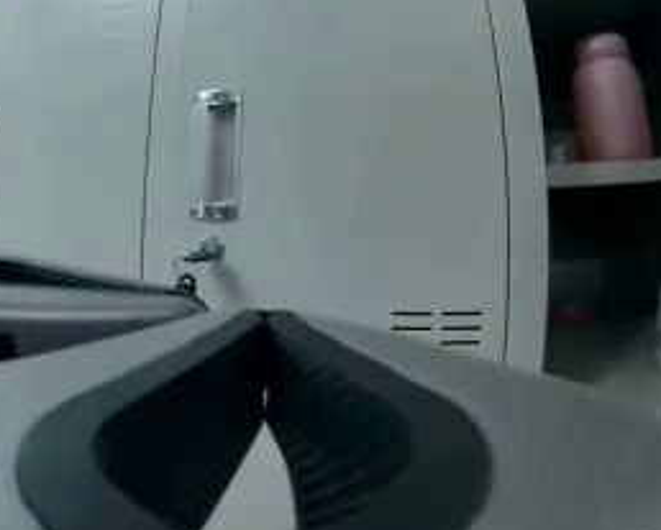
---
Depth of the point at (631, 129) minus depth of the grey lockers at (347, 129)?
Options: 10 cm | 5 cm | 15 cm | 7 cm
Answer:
5 cm
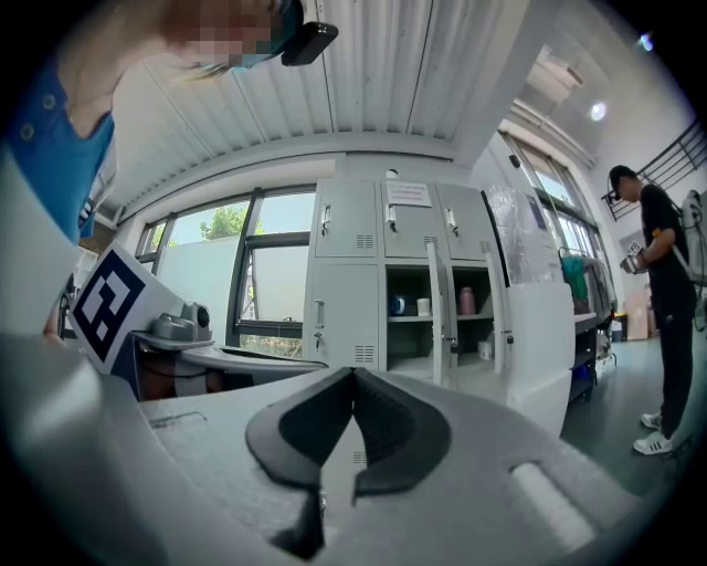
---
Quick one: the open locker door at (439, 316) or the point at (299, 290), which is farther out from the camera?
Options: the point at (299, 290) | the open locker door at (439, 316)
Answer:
the point at (299, 290)
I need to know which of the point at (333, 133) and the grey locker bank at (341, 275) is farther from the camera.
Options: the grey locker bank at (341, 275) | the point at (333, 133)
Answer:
the point at (333, 133)
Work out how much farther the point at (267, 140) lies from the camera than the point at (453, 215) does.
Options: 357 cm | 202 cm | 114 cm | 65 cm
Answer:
65 cm
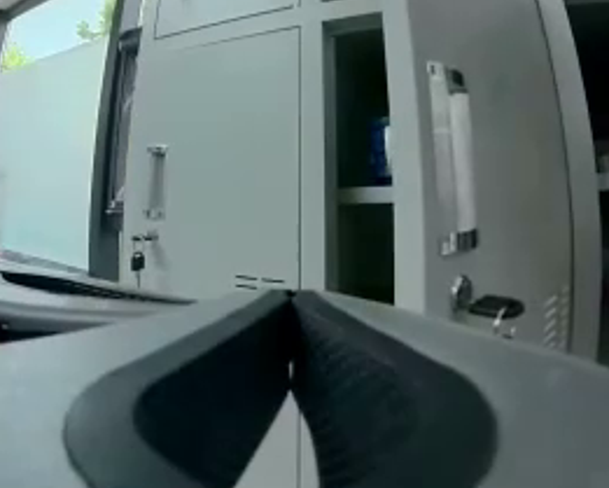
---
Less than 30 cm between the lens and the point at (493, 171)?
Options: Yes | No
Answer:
Yes
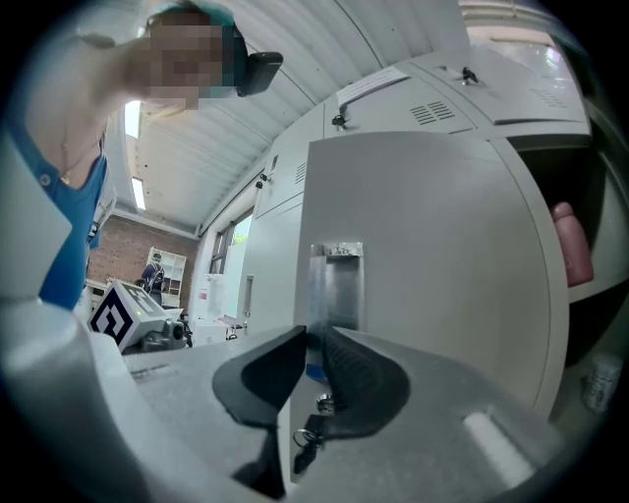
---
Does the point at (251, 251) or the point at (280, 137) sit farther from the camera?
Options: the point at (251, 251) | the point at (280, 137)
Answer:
the point at (280, 137)
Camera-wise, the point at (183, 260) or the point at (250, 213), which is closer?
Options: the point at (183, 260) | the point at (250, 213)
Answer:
the point at (250, 213)
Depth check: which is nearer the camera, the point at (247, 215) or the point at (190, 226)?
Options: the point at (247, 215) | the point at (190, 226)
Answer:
the point at (247, 215)
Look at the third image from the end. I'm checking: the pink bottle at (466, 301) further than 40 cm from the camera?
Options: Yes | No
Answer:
Yes
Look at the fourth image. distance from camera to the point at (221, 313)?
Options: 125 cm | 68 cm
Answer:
125 cm
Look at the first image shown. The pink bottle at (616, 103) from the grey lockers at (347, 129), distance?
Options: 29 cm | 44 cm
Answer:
29 cm
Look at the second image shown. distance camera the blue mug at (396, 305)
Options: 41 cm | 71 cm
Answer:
71 cm
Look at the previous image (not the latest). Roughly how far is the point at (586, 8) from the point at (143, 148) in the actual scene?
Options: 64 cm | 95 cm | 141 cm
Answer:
64 cm
